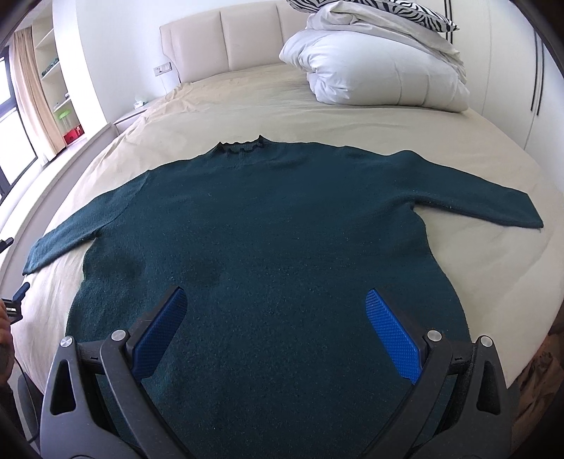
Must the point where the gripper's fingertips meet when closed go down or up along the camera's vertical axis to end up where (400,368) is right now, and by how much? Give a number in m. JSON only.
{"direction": "down", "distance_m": 0.022}

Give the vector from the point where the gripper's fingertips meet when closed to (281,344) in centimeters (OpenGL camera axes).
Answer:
(0.4, -6.0, -3.3)

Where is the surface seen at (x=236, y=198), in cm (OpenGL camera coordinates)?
(-5.2, 3.8, -28.5)

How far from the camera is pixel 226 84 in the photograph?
0.981 meters

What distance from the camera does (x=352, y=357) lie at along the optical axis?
146 millimetres

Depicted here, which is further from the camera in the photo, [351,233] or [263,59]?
[263,59]

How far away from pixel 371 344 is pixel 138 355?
6.60 inches

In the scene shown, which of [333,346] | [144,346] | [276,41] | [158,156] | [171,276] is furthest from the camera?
[276,41]

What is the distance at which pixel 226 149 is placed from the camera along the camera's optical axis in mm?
384

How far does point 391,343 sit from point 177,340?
175 mm

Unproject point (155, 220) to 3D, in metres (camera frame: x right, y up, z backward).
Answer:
(-0.164, 0.010, -0.268)

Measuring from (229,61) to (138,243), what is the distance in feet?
5.573

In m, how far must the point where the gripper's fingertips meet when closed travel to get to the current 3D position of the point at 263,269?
0.081

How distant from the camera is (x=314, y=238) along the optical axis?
228 mm

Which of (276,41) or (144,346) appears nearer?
(144,346)

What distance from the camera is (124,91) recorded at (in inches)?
54.61

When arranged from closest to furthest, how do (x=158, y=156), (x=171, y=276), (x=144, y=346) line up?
(x=144, y=346) < (x=171, y=276) < (x=158, y=156)

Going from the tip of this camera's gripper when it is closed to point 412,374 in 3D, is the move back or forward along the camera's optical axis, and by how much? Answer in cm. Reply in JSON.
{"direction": "back", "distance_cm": 7.4}

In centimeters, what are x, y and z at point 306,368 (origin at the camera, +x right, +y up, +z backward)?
(2.4, -11.2, -14.5)

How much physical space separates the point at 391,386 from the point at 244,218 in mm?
233

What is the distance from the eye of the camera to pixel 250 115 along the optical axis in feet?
1.723

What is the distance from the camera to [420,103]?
0.513 m

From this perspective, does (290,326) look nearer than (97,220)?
Yes

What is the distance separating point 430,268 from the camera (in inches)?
7.27

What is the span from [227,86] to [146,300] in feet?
3.596

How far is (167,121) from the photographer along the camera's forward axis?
2.018 feet

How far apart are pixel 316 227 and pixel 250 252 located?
3.01 inches
